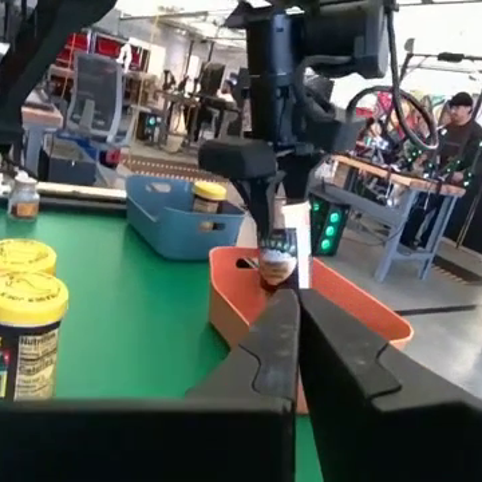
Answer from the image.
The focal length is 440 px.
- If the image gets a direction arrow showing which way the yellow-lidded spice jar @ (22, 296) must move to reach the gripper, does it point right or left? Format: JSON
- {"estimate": "right"}
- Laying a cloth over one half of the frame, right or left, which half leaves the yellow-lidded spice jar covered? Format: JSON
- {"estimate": "left"}
